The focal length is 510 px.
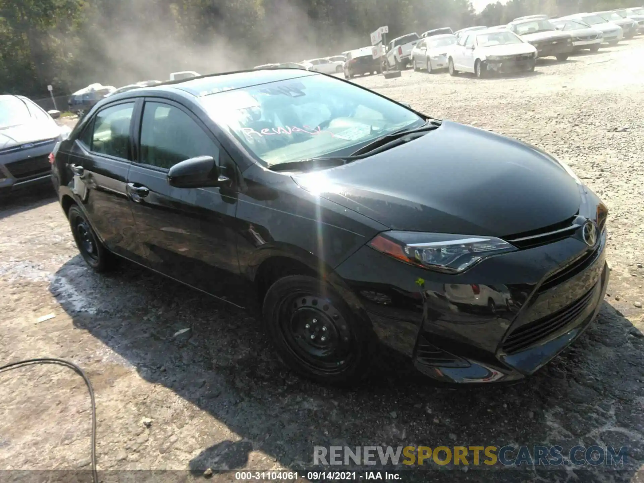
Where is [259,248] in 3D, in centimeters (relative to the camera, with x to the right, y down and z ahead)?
(-34, 4, 281)

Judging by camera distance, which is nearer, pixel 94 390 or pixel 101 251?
pixel 94 390

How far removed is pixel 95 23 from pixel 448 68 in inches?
1440

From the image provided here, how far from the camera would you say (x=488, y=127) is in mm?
8562

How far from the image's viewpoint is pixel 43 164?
7.69 meters

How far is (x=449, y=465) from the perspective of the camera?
232 centimetres

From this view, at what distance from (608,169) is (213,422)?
5071mm

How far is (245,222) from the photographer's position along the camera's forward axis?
287 centimetres

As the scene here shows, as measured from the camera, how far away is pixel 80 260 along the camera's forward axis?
5.30 meters

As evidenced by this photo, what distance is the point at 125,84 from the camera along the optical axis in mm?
43531

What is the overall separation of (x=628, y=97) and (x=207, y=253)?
9.72 m

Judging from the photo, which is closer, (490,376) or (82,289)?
(490,376)

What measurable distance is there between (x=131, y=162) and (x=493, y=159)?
2.51 metres

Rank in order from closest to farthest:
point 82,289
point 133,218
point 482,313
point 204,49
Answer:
point 482,313 → point 133,218 → point 82,289 → point 204,49

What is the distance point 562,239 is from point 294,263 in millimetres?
1306

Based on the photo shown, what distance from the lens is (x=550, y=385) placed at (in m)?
2.69

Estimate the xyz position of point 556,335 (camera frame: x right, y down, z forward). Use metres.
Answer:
(1.12, 0.45, 2.44)

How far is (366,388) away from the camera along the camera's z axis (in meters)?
2.83

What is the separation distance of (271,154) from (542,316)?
1686 mm

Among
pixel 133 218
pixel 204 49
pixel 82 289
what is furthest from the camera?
pixel 204 49

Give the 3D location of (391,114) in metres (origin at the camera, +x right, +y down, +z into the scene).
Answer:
(0.50, -0.92, 3.72)

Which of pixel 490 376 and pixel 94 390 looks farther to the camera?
pixel 94 390

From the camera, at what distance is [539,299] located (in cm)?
228
